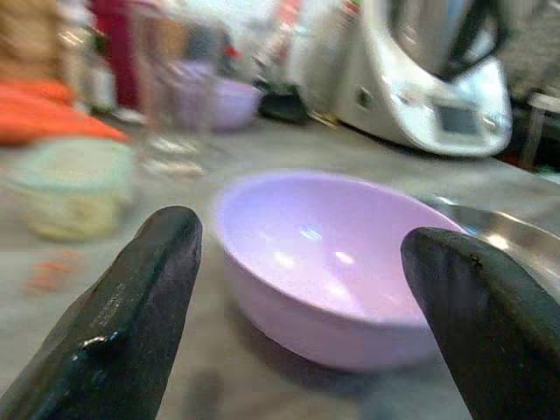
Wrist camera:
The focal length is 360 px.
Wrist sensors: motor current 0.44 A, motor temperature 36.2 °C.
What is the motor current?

The motor current is 0.44 A.

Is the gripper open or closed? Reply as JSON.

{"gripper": "open"}

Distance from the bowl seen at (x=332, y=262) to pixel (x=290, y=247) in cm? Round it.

3cm

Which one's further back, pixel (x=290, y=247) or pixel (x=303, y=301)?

pixel (x=290, y=247)

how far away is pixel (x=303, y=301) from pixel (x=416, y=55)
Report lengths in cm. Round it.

61cm

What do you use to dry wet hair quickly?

A hair dryer

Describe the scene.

A gripper with two dark fingers is in front of a light purple bowl on a grey countertop. Behind it are a clear glass, a small lidded container, something orange and a white kitchen appliance with a small screen. The background is blurry.

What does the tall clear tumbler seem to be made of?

It seems to be made of glass or clear plastic.

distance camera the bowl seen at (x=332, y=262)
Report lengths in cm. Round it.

24cm

